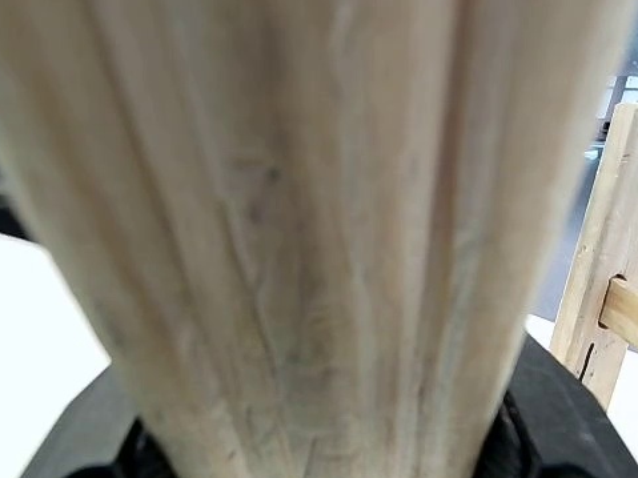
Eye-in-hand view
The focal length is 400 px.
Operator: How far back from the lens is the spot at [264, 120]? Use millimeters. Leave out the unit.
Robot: 37
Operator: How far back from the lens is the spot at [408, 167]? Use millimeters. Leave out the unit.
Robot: 38
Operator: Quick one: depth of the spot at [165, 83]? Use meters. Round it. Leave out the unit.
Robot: 0.04
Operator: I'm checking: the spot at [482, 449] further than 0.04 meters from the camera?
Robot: yes
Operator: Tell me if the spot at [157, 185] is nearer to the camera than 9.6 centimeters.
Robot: yes
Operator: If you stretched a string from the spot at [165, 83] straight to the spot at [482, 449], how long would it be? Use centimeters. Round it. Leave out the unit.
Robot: 6
